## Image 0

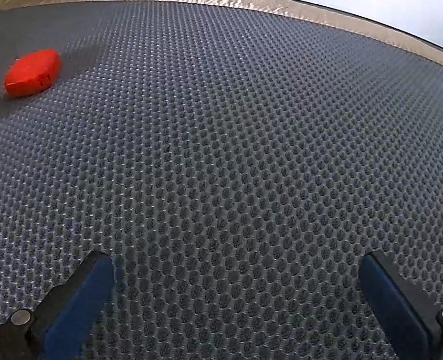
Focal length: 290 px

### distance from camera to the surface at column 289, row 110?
Approx. 175 mm.

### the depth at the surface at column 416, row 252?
Approx. 123 mm.

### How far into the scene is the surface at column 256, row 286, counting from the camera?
Approx. 115 mm.

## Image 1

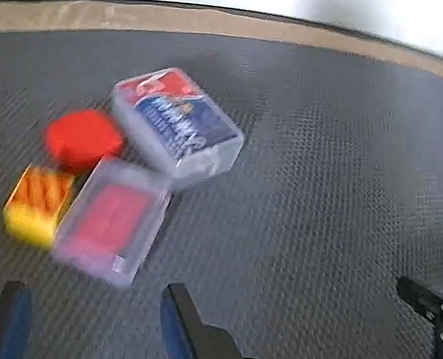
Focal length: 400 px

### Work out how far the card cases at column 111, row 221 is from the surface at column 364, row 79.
Approx. 373 mm.

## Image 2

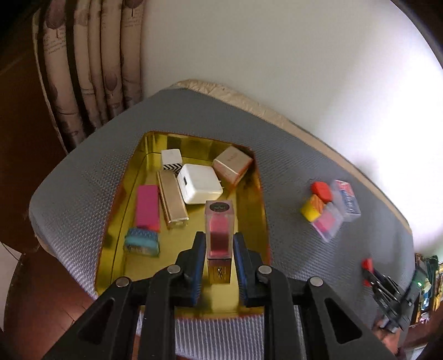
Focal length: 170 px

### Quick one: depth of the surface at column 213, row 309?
Approx. 174 mm.

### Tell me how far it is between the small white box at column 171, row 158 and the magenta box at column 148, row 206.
Approx. 84 mm.

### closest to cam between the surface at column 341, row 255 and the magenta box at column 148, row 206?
The magenta box at column 148, row 206.

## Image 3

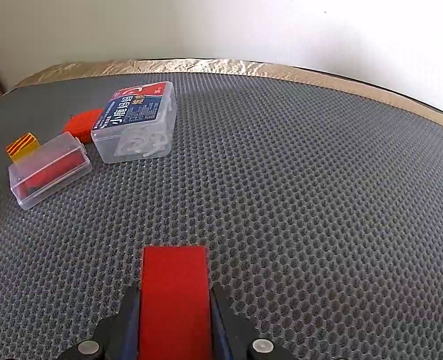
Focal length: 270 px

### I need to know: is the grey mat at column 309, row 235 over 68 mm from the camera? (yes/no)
Yes.

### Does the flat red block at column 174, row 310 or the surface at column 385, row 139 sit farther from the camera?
The surface at column 385, row 139.

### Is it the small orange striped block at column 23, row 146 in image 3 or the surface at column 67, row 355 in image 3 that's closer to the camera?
The surface at column 67, row 355 in image 3.

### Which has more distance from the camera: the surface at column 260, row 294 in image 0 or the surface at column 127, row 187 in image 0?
The surface at column 127, row 187 in image 0.

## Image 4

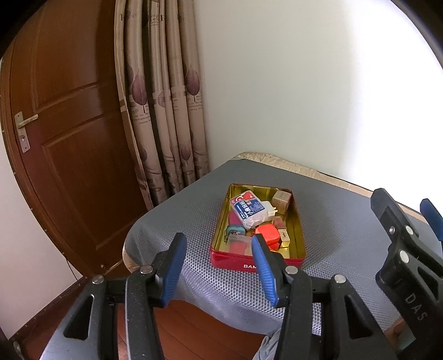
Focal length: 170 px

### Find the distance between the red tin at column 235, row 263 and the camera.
Approx. 300 mm.

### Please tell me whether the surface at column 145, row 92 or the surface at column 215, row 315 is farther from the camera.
The surface at column 145, row 92.

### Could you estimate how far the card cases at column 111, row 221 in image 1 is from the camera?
Approx. 236 mm.

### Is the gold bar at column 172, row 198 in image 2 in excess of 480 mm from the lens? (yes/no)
No.

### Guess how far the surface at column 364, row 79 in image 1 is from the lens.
Approx. 472 mm.

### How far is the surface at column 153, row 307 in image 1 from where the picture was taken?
Approx. 232 mm.

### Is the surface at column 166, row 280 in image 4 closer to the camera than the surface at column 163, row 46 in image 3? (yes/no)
Yes.

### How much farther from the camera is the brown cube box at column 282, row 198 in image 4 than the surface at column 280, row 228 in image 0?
297 mm.

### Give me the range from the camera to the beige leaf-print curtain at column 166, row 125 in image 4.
Approx. 758 mm.

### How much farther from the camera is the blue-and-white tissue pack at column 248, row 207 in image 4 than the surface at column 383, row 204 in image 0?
247 mm.

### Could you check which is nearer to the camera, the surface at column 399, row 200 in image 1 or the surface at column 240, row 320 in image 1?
The surface at column 240, row 320 in image 1.

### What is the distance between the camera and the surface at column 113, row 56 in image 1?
Approx. 365 mm.

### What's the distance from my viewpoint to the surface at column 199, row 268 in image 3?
Approx. 111 mm.

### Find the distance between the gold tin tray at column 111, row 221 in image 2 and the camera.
Approx. 166 mm.

